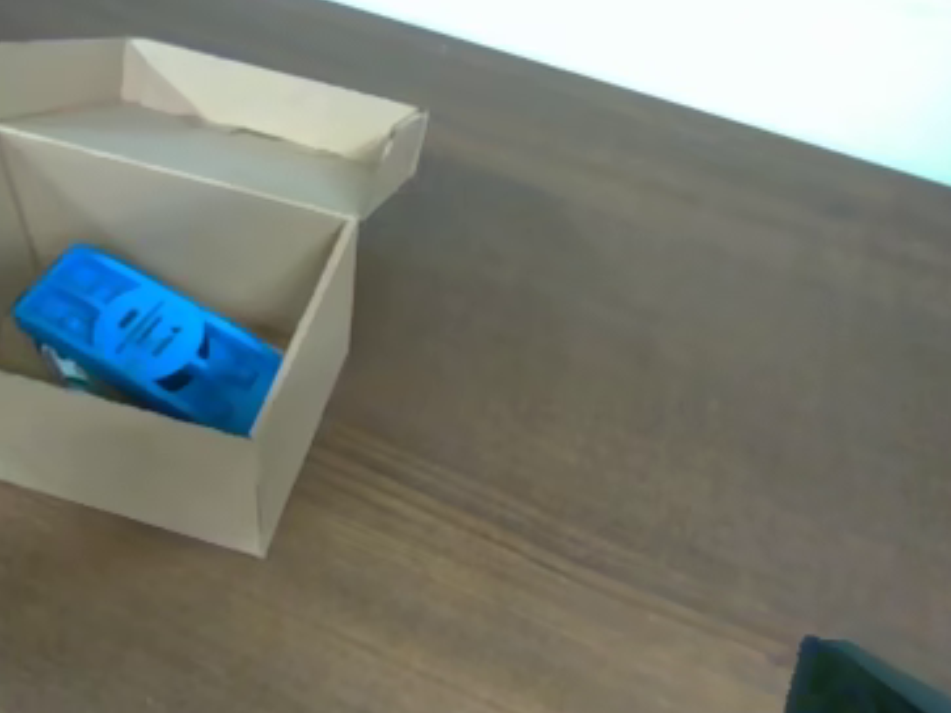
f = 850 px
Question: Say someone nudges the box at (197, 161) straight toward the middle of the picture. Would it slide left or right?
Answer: right

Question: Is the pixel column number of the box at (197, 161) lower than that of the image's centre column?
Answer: yes

